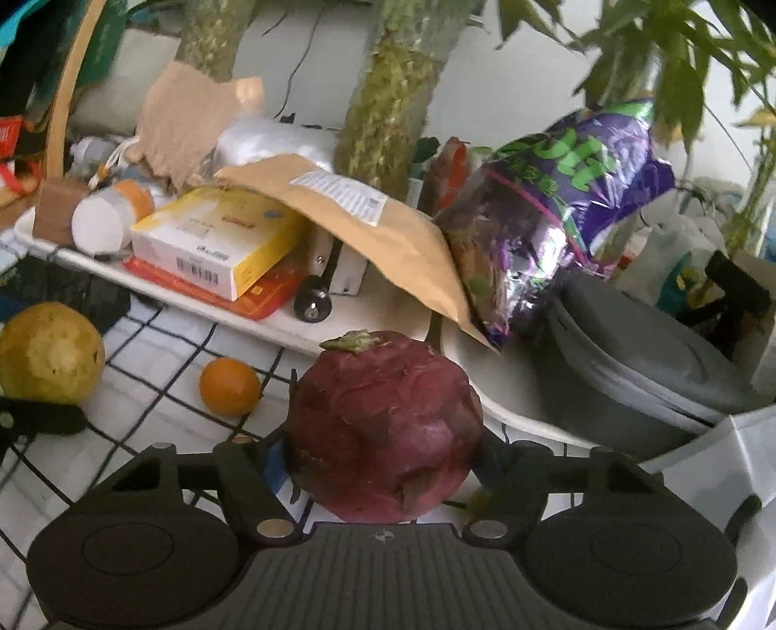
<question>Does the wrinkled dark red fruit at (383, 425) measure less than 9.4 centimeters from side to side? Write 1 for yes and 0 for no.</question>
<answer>1</answer>
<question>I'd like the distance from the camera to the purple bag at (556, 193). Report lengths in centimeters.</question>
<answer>approx. 20.2 centimeters</answer>
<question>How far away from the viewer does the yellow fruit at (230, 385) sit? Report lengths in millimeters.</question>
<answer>approx. 158 millimeters</answer>
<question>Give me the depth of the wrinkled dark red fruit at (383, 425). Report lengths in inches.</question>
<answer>approx. 3.8 inches</answer>
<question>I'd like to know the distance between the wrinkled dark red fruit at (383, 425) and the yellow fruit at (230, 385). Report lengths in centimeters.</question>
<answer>approx. 9.4 centimeters</answer>
